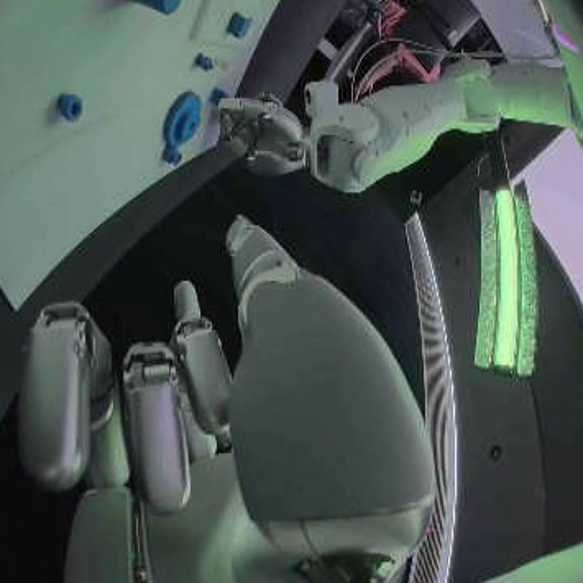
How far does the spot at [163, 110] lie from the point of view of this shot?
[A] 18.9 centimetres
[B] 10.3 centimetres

A

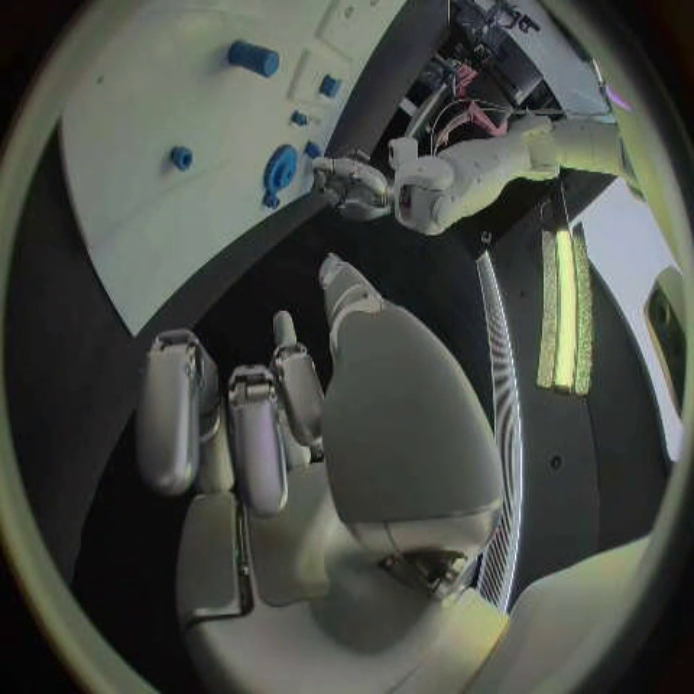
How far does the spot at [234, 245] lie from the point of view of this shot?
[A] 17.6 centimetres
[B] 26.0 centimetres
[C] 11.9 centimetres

B

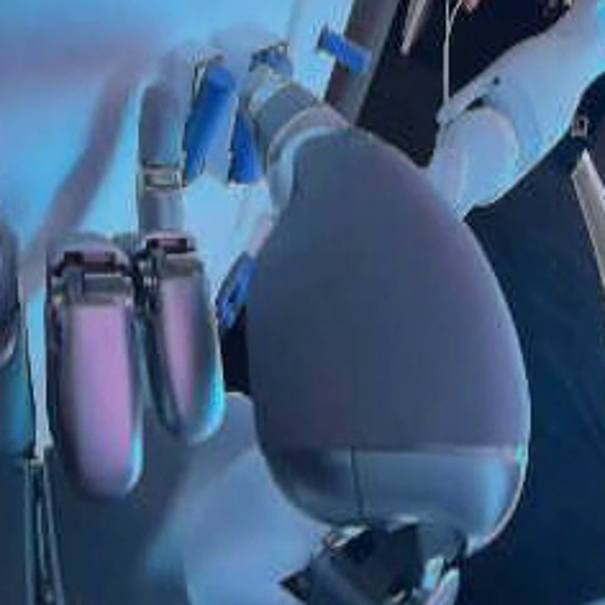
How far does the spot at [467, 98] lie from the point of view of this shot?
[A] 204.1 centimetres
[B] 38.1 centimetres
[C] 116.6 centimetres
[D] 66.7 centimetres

B

